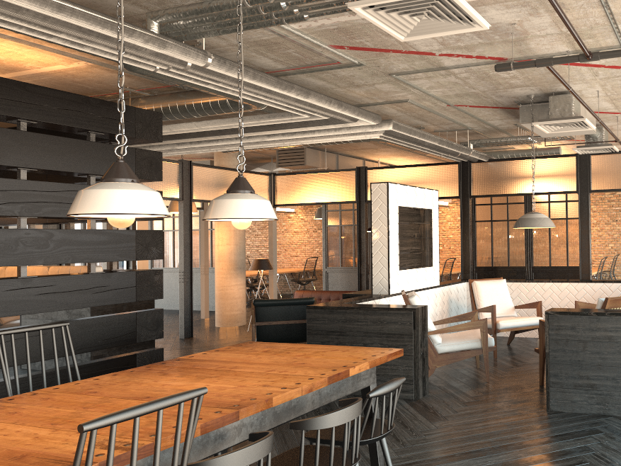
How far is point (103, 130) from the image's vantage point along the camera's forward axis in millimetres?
6101

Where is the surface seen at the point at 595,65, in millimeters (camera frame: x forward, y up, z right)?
(5140, 1624, 2644)

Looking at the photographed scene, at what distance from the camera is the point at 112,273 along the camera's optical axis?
242 inches

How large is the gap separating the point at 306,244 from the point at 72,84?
10.6 meters

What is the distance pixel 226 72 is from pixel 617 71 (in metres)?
3.59

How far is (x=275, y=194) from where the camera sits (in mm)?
11730

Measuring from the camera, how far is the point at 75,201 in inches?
107

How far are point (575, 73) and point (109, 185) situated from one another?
4.53m

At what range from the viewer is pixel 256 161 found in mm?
12927

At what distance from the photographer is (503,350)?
23.5ft

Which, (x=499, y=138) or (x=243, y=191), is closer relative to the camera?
(x=243, y=191)

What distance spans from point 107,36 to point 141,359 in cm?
322

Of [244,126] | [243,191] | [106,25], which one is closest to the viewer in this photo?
[243,191]

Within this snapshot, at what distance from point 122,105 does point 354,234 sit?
9.26m

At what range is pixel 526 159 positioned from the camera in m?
8.77

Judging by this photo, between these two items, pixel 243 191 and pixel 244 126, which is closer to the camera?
pixel 243 191

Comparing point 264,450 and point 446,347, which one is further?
point 446,347

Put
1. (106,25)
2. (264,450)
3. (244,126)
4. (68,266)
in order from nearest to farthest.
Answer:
(264,450) < (106,25) < (68,266) < (244,126)

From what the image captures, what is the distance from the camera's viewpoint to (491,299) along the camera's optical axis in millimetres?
7396

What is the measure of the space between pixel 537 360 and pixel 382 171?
4867 millimetres

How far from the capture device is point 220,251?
11254mm

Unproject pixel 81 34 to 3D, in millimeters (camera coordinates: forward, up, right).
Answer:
(4136, 1192, -1299)

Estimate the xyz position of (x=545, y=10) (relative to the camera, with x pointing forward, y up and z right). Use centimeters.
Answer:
(399, 163, 164)
